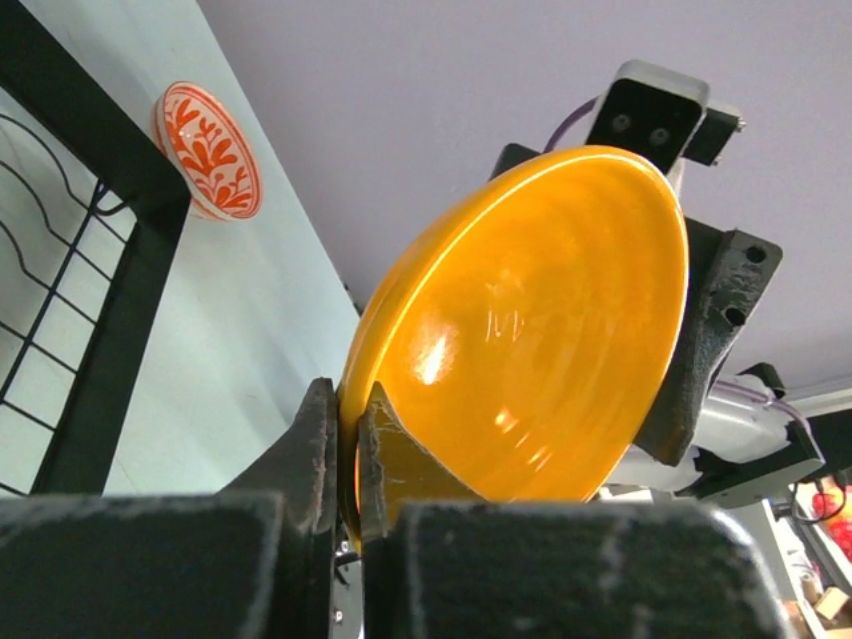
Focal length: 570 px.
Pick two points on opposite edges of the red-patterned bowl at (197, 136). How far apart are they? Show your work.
Real size ≈ 11.4 cm
Edge pixels: (170, 87), (243, 218)
Size in the image = √((243 - 170)² + (218 - 87)²) = 150 px
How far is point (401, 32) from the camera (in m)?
0.67
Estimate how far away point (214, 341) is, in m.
0.47
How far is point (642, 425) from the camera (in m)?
0.20
